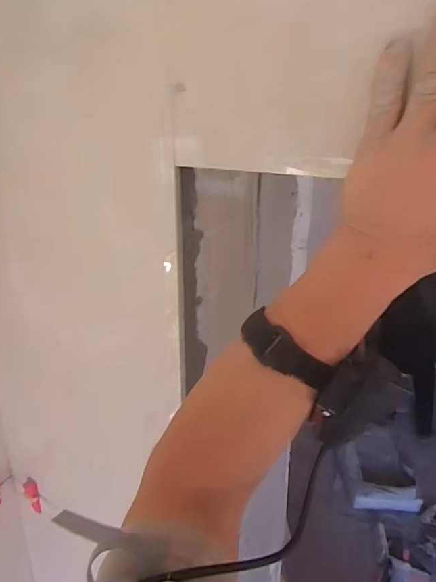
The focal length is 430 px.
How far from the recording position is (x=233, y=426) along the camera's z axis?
31.2cm

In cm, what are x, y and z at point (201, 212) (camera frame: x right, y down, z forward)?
(-1.7, -8.2, 44.3)

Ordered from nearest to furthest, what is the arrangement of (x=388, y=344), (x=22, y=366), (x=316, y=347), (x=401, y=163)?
1. (x=401, y=163)
2. (x=316, y=347)
3. (x=22, y=366)
4. (x=388, y=344)

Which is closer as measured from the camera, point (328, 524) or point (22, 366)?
point (22, 366)

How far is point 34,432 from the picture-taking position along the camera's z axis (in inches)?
30.10

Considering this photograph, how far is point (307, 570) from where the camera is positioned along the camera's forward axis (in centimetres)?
233.8

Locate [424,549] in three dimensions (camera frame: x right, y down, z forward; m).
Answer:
(0.958, 1.191, 2.074)

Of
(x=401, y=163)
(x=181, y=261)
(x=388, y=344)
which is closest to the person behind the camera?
(x=401, y=163)

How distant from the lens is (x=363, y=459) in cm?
263.7

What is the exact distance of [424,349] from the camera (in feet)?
8.55

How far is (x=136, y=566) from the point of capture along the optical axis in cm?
24.8

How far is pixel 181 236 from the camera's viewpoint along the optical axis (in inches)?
16.53

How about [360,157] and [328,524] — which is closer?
[360,157]

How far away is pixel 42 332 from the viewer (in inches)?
30.07

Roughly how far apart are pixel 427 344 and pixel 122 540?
8.777ft

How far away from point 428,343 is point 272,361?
102.12 inches

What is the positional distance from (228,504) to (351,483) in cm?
232.4

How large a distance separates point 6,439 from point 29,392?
81mm

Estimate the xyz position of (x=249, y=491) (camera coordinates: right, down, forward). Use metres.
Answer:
(0.022, 0.142, 0.316)

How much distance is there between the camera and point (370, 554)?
2.19 metres

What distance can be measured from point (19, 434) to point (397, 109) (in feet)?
2.48

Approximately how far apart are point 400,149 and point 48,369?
70.0 cm

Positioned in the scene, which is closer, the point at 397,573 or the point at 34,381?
the point at 34,381
